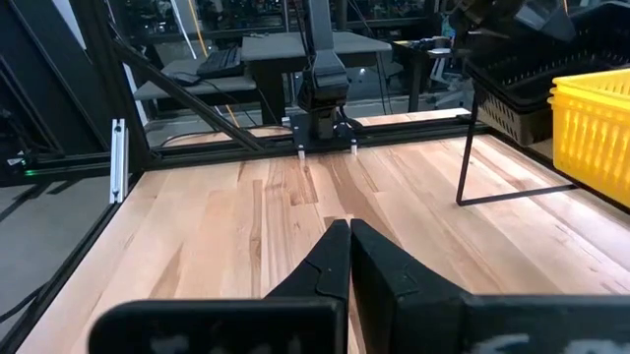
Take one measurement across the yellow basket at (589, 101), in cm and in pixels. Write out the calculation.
True size ≈ 8.4 cm
Edges: (589, 74), (589, 185)
Apparent size = 185 - 74 = 111 px
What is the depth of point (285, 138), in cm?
67.9
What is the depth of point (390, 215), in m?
0.45
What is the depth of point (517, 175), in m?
0.54
